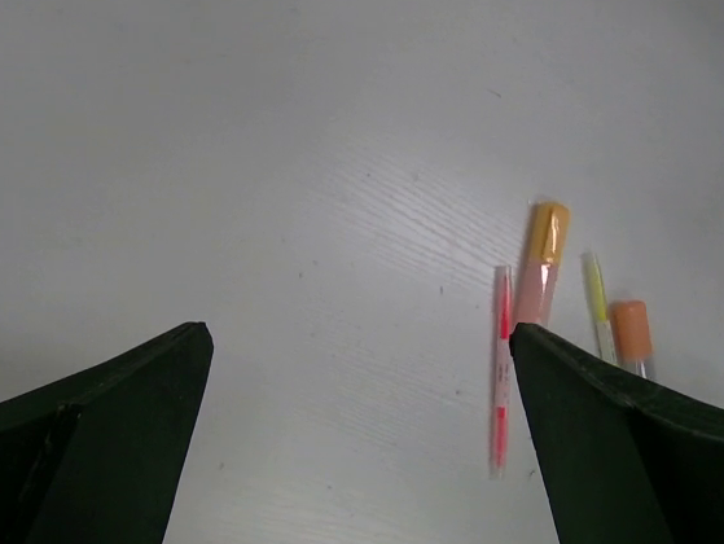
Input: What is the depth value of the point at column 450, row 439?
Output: The camera is 350 mm from the point at column 450, row 439.
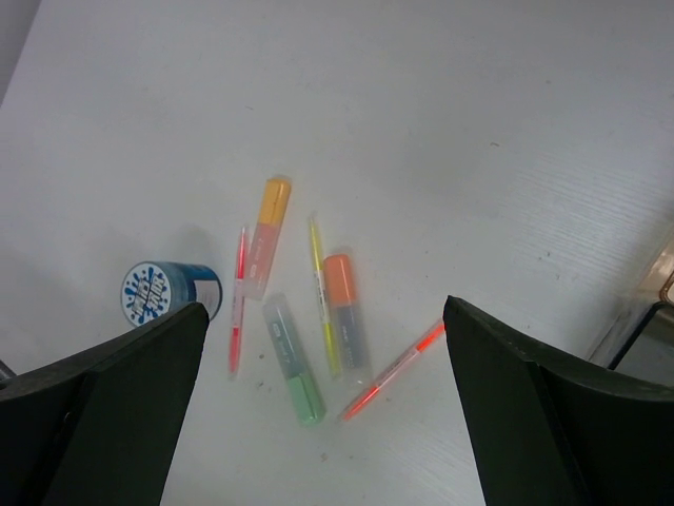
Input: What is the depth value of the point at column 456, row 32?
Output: The camera is 362 mm from the point at column 456, row 32.
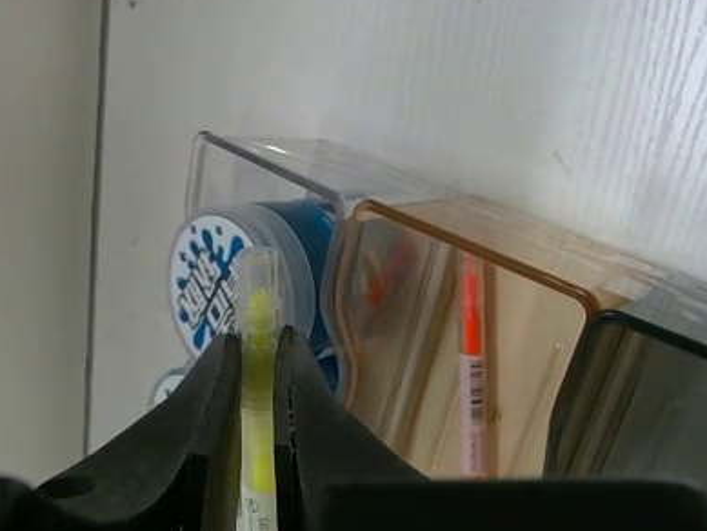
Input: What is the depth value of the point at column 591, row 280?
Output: The camera is 201 mm from the point at column 591, row 280.
